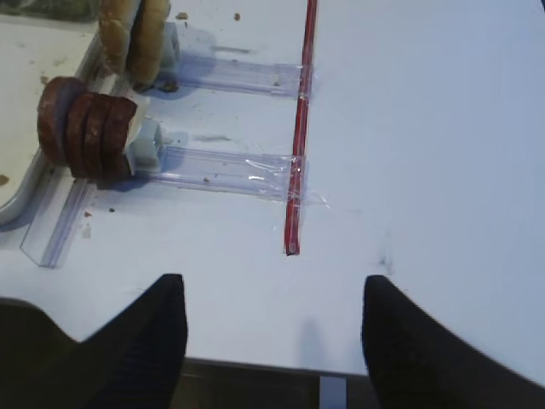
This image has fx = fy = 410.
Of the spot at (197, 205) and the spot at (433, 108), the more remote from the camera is the spot at (433, 108).
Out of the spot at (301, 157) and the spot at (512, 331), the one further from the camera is the spot at (301, 157).
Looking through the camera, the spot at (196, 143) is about 35.3 cm away.
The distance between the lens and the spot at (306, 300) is 28.9 cm.
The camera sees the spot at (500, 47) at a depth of 43.9 cm.
